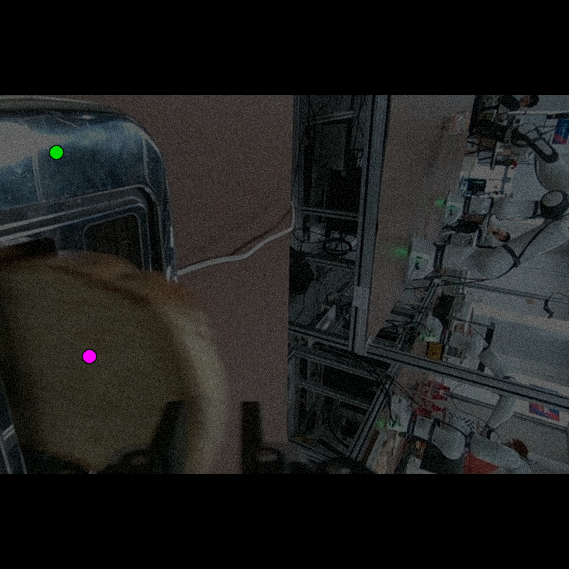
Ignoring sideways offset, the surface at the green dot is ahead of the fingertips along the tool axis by 31 millimetres.
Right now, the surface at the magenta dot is 59 millimetres from the gripper tips.
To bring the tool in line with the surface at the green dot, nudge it left.
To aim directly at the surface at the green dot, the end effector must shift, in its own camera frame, up.
